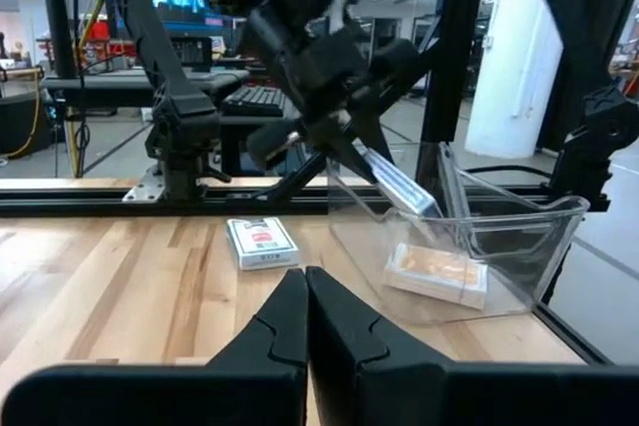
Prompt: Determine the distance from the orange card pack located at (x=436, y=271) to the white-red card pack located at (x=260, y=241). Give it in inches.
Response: 7.4 inches

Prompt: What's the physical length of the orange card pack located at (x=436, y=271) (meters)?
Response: 0.085 meters

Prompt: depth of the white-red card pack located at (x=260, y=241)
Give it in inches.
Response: 17.3 inches

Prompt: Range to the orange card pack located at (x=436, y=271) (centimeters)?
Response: 33.4 centimeters

